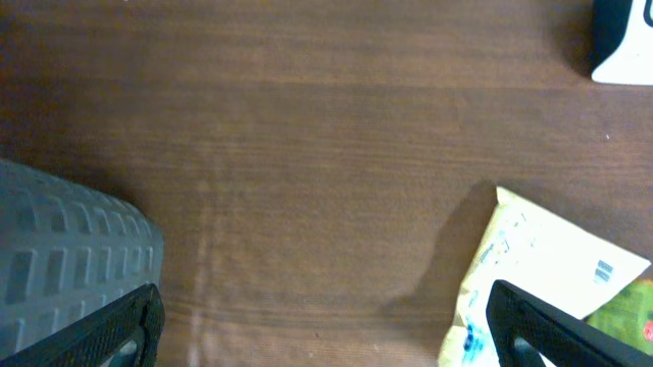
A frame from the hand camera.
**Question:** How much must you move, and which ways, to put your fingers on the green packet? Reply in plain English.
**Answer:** The move that takes the tool tip to the green packet, in its own frame, is 258 millimetres to the right, 160 millimetres down and 135 millimetres forward.

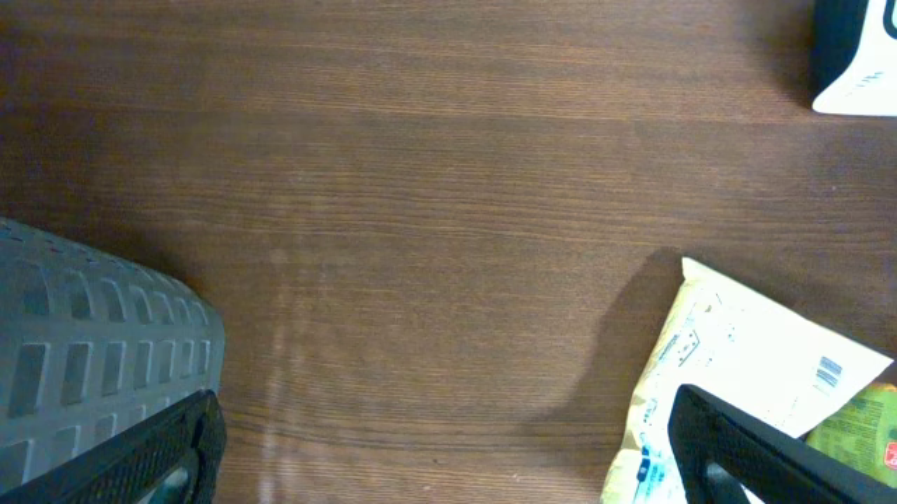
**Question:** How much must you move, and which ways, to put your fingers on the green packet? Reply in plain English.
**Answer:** The move that takes the tool tip to the green packet, in its own frame, is 258 millimetres to the right, 159 millimetres down and 136 millimetres forward.

